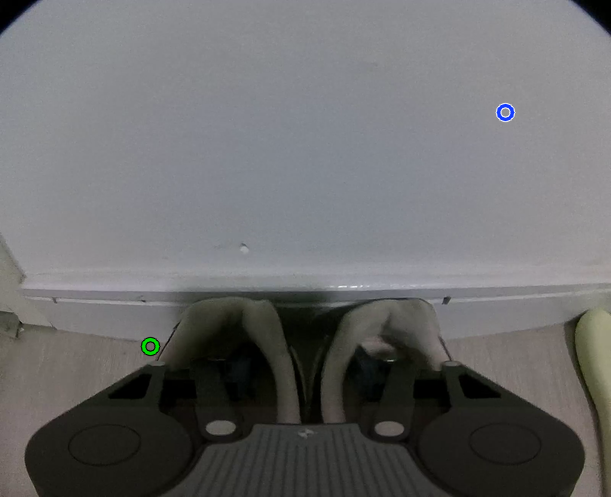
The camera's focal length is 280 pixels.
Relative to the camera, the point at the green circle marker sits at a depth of 7.0 inches.
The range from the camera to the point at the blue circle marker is 4.2 inches.
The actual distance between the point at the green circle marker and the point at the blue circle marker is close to 10.6 inches.
